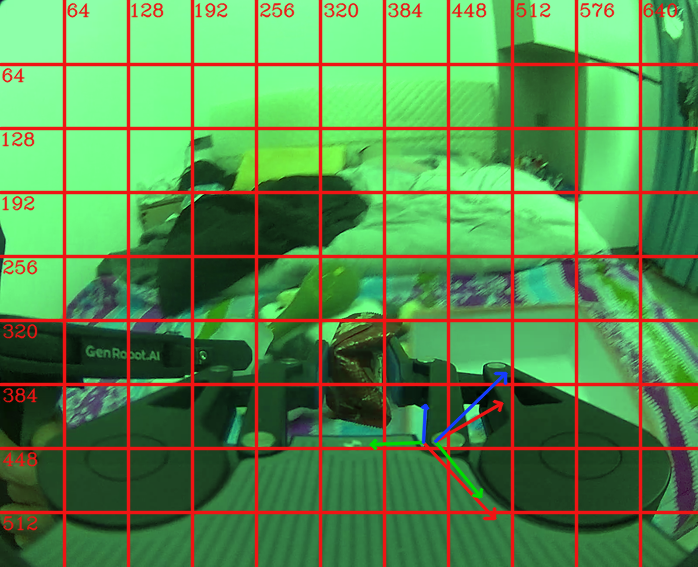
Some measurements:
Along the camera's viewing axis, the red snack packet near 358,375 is 13.0cm out.
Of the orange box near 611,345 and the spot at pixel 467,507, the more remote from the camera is the orange box near 611,345.
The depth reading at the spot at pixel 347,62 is 172.1cm.
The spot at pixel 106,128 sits 134.5cm from the camera.
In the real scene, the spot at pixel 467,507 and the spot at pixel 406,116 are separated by 203.6cm, point to point.
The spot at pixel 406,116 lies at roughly 180.1cm from the camera.
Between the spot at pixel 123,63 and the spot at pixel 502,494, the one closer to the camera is the spot at pixel 502,494.
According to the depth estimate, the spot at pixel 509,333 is 50.5cm from the camera.
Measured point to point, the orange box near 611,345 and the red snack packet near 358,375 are 44.6cm apart.
